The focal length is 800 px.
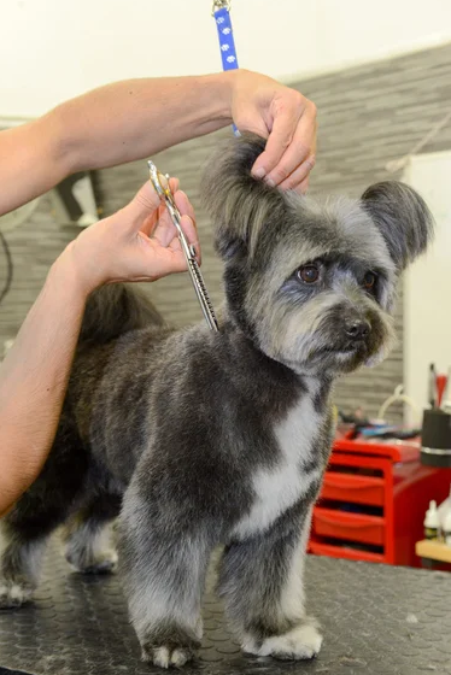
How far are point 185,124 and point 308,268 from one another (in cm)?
29

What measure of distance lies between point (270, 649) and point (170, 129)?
2.62ft

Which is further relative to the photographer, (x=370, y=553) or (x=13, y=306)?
(x=13, y=306)

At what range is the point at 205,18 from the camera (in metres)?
3.47

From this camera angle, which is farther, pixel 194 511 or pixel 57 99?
pixel 57 99

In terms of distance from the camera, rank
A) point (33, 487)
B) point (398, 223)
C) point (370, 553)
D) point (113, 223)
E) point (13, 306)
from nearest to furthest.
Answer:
1. point (113, 223)
2. point (398, 223)
3. point (33, 487)
4. point (370, 553)
5. point (13, 306)

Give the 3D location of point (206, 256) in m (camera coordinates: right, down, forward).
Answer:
(-0.08, -0.36, 3.50)

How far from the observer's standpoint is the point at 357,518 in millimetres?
2351

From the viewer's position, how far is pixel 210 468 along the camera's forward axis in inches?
43.9

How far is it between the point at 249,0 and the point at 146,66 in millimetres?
695

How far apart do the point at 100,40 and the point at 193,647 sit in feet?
11.1

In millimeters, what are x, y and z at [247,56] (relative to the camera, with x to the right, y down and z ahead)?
(92, -1159, 3300)

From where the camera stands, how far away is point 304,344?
1.16 metres

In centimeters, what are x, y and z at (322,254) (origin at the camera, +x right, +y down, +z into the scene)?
(15, -12, 120)

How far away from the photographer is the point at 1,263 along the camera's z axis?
3930 millimetres

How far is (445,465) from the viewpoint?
2386mm

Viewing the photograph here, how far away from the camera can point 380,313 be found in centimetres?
122

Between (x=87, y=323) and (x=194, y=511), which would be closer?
(x=194, y=511)

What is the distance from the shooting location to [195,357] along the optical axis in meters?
1.20

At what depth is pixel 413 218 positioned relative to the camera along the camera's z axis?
125cm

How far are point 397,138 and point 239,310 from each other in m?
1.94

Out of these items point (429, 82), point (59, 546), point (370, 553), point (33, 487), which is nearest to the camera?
point (33, 487)

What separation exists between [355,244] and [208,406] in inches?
13.3
